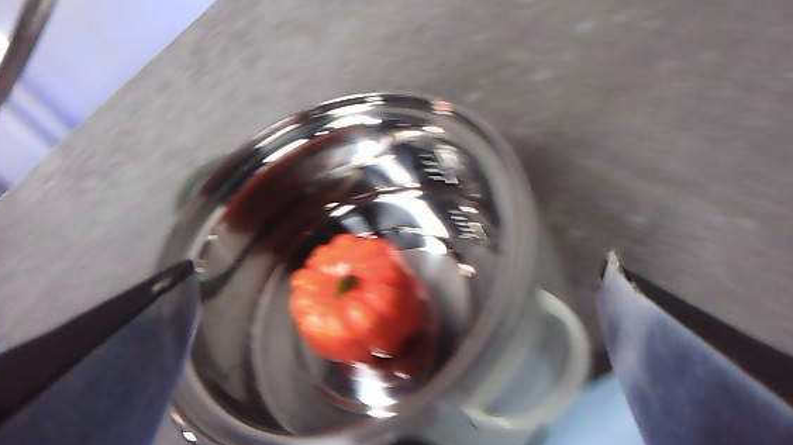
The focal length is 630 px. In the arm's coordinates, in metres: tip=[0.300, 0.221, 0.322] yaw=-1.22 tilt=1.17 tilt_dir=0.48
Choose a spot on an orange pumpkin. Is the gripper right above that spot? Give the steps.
Orange pumpkin: at (350, 299)
Going straight down, the gripper lands: below the image
Offset right in the image: about -0.087 m
Offset up in the image: about 0.126 m
Image right, in the arm's axes = (cos(yaw), sin(yaw)) = (cos(-1.22), sin(-1.22)) = (0.344, -0.939)
Image up, in the arm's axes = (-sin(yaw), cos(yaw)) = (0.939, 0.344)
Move = offset right * image right + offset up * image up = -0.087 * (0.344, -0.939) + 0.126 * (0.939, 0.344) = (0.088, 0.125) m
Target = tip + move = (0.300, 0.221) + (0.088, 0.125) = (0.388, 0.346) m
Length of the move = sqrt(0.088^2 + 0.125^2) = 0.153 m
Lined up (within 0.02 m)? 0.153 >= 0.02, so no
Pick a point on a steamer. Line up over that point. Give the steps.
Steamer: at (502, 227)
Going straight down, the gripper lands: below the image
Offset right in the image: about 0.007 m
Offset up in the image: about 0.145 m
Image right, in the arm's axes = (cos(yaw), sin(yaw)) = (cos(-1.22), sin(-1.22)) = (0.344, -0.939)
Image up, in the arm's axes = (-sin(yaw), cos(yaw)) = (0.939, 0.344)
Move = offset right * image right + offset up * image up = 0.007 * (0.344, -0.939) + 0.145 * (0.939, 0.344) = (0.139, 0.043) m
Target = tip + move = (0.300, 0.221) + (0.139, 0.043) = (0.439, 0.264) m
Length of the move = sqrt(0.139^2 + 0.043^2) = 0.145 m
Lined up already (within 0.02 m)? 0.145 >= 0.02, so no
